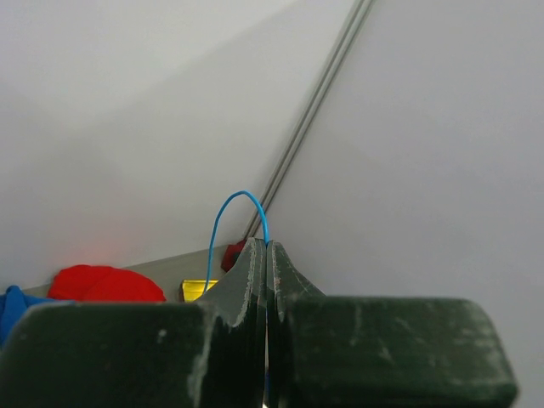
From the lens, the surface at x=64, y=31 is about 476mm away.
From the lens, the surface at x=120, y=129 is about 624mm away.
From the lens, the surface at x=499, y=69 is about 614mm away.
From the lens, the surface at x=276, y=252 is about 121mm away.
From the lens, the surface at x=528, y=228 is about 606mm away.
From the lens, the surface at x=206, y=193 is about 885mm away.
